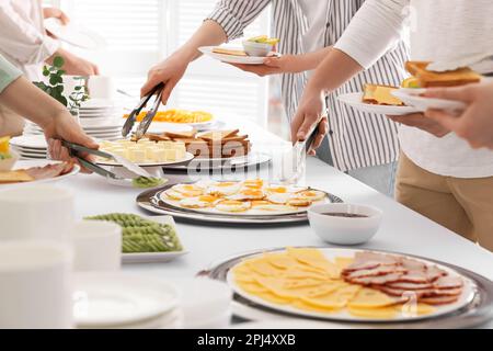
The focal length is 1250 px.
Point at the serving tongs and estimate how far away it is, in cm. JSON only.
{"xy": [104, 155], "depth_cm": 247.9}
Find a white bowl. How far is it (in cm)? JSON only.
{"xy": [344, 224], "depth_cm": 215.9}
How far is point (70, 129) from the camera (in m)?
2.62
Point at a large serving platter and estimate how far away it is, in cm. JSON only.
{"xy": [351, 318], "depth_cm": 176.3}
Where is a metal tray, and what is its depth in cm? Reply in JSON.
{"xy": [208, 217], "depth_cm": 232.4}
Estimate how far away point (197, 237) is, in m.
2.23
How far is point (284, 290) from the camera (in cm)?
183.8
